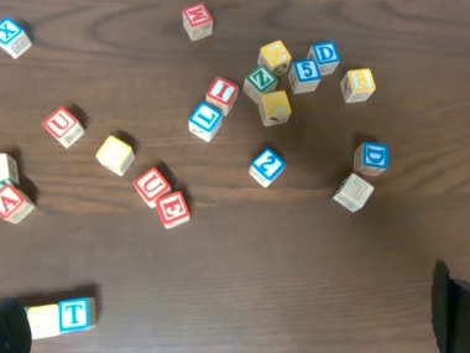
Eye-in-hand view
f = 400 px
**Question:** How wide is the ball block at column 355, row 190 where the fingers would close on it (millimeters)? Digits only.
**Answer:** 35

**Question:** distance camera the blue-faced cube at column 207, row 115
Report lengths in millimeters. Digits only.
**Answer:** 472

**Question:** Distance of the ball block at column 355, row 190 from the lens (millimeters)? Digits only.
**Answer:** 459

